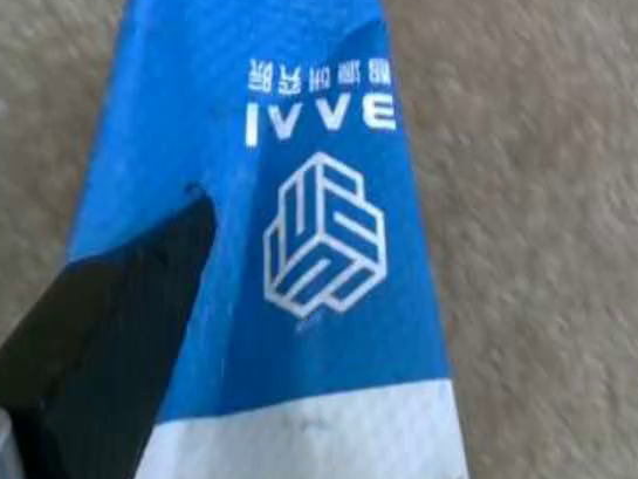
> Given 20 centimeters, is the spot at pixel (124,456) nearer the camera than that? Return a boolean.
true
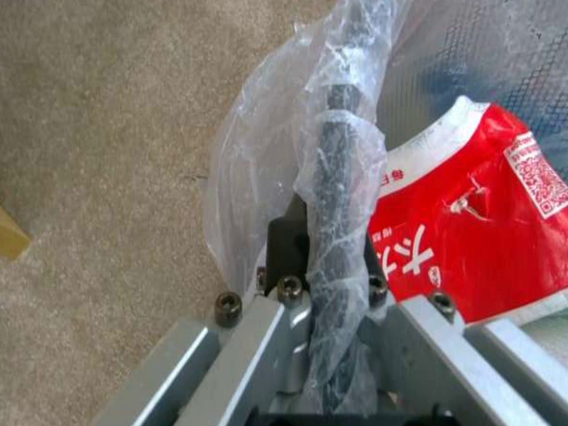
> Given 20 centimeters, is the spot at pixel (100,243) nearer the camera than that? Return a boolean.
false
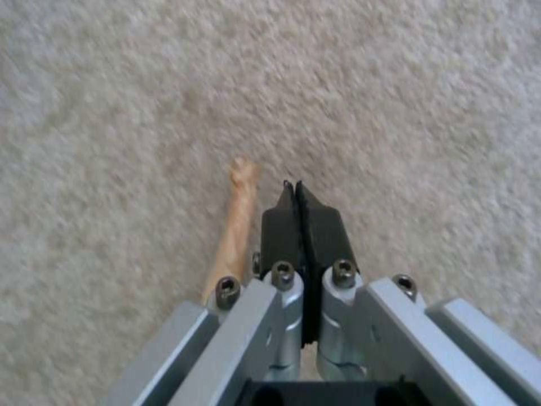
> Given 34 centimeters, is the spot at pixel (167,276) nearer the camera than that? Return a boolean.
true
